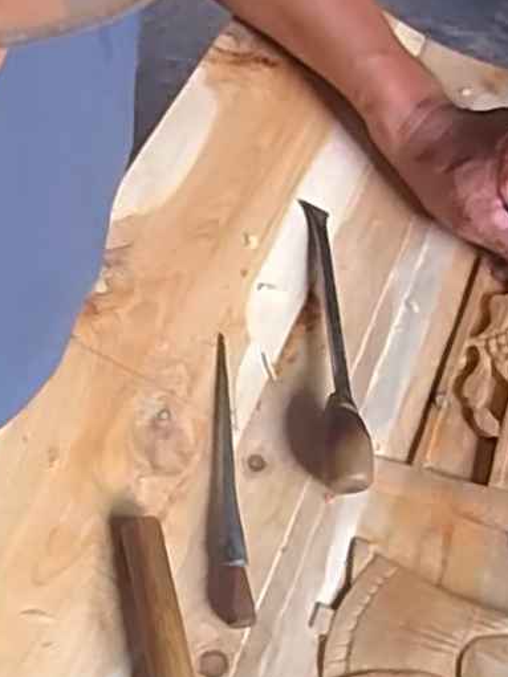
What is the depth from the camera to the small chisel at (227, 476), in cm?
43.2
